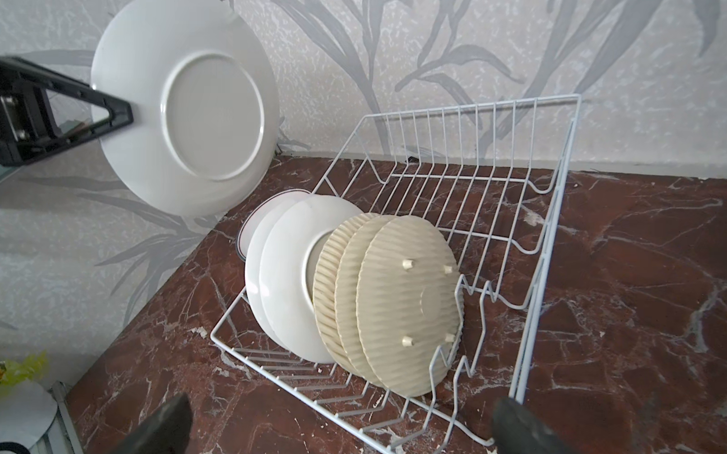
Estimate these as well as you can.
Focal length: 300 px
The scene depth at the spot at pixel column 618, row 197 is 44 centimetres.
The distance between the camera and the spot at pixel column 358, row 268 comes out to 30 centimetres.
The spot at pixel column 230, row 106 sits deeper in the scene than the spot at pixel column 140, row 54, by 6 centimetres.
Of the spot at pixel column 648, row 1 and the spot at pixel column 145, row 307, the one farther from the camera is the spot at pixel column 145, row 307.
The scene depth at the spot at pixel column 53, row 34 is 52 centimetres.
